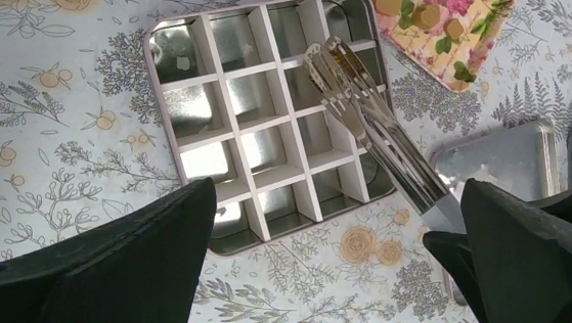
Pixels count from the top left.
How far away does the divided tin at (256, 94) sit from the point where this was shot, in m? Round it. 0.39 m
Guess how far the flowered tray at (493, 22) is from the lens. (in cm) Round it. 45 cm
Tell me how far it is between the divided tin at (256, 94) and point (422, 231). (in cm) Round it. 23 cm
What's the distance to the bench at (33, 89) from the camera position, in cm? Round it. 34 cm
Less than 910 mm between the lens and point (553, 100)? Yes
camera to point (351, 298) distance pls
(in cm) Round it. 45 cm
